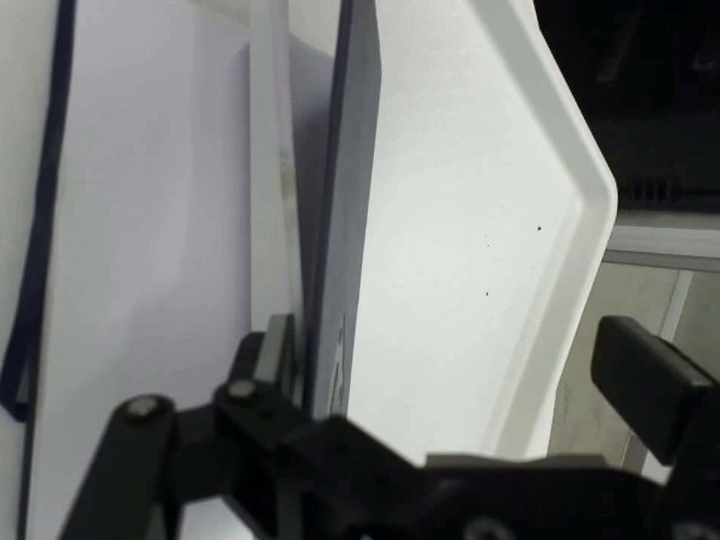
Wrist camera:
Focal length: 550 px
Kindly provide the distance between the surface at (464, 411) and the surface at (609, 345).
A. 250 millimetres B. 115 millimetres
A
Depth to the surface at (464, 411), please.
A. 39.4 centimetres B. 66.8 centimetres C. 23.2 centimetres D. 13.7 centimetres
A
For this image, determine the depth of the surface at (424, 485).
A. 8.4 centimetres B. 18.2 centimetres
A
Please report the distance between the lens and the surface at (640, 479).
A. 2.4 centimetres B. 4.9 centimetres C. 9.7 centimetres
C
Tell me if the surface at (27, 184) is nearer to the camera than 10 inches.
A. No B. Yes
B
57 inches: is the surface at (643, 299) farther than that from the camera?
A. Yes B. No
A
